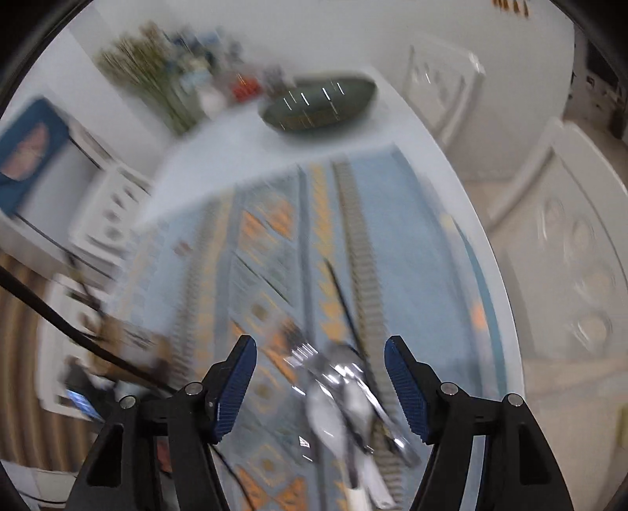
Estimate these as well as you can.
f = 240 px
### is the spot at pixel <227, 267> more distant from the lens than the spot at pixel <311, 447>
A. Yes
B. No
A

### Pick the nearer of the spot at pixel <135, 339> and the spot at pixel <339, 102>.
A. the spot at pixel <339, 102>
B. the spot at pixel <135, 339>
B

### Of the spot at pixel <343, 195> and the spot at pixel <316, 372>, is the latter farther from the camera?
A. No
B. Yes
A

